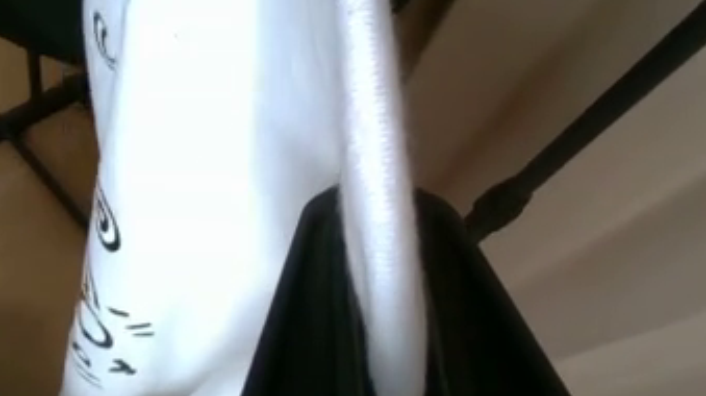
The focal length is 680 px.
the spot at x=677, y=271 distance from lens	72cm
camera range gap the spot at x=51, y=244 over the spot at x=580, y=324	30cm
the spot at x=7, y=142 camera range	122cm
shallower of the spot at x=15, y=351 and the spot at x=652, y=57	The spot at x=652, y=57
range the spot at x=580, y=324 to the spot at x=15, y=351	88cm
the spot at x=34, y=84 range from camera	123cm
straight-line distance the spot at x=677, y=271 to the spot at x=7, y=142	113cm
